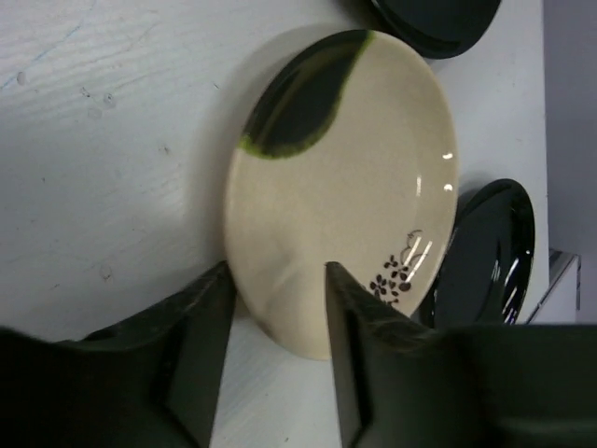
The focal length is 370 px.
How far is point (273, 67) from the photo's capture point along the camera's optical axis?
147mm

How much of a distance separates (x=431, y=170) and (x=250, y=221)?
0.12 metres

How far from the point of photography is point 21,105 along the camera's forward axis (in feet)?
0.33

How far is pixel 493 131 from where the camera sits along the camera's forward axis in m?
0.27

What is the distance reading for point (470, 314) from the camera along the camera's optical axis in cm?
27.9

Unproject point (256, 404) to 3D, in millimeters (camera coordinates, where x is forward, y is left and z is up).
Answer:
(173, 17, -84)

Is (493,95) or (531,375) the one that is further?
(493,95)

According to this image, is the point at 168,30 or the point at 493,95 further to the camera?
the point at 493,95

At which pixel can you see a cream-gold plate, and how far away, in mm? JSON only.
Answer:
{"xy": [345, 177], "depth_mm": 182}

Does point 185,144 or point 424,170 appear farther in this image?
point 424,170

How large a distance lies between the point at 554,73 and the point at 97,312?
424mm

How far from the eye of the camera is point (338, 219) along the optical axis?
18.4 centimetres

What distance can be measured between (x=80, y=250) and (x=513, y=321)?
1.116 ft

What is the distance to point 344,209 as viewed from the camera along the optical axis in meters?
0.18

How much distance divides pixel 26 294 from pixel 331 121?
134 millimetres

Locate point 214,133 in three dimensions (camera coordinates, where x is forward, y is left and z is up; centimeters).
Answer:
(13.7, 2.9, 3.5)

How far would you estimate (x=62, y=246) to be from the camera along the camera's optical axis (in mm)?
113

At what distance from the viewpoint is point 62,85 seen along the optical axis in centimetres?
10.6
